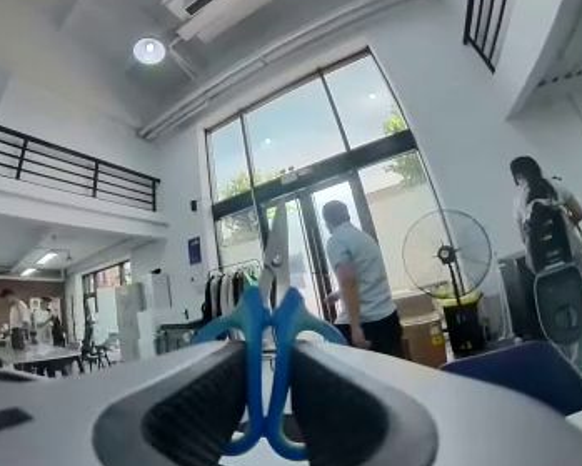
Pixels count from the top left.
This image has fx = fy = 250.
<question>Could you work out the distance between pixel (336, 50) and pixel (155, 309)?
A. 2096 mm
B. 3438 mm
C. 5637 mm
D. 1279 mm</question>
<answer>C</answer>
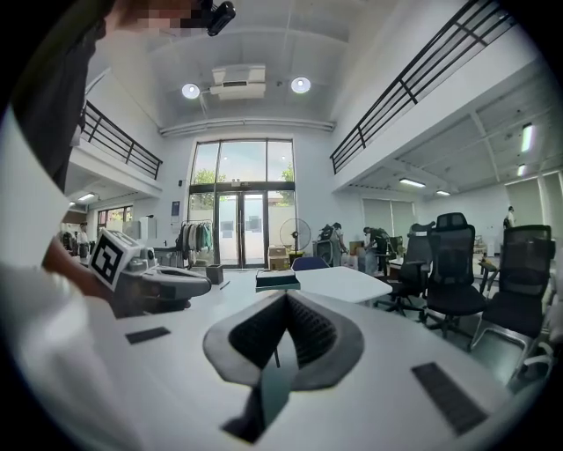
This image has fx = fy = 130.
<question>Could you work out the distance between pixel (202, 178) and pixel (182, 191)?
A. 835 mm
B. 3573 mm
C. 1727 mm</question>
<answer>A</answer>
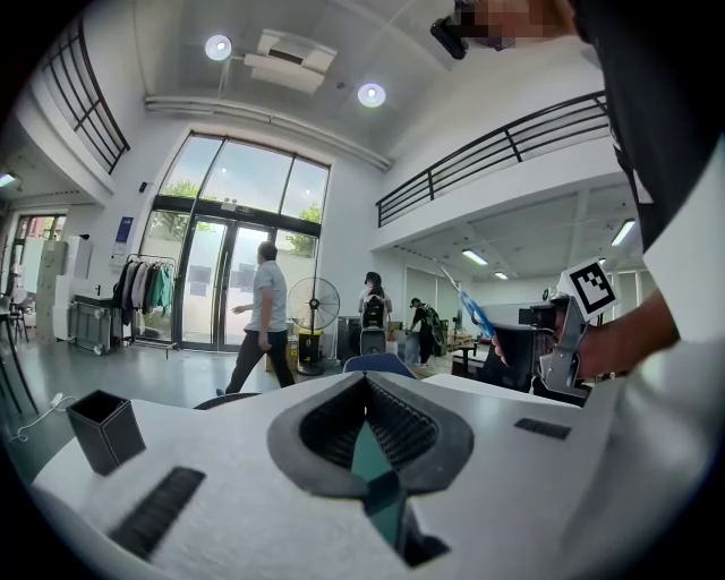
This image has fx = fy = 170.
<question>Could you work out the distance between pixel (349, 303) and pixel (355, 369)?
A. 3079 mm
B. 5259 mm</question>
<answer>A</answer>
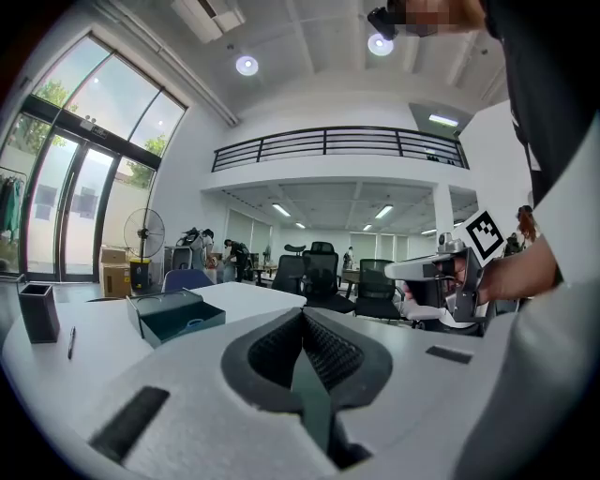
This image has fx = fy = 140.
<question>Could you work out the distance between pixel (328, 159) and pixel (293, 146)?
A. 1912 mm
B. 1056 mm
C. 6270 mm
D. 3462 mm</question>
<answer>B</answer>
